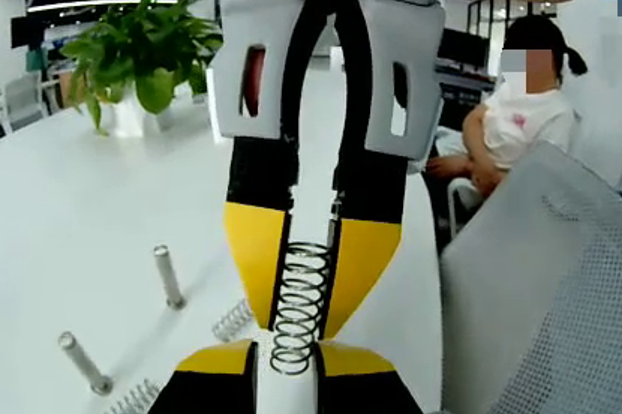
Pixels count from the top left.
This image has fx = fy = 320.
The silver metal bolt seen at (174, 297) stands 5.6 cm high.
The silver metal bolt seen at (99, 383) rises 5.7 cm from the table.
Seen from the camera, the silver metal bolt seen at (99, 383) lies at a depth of 16.2 cm.
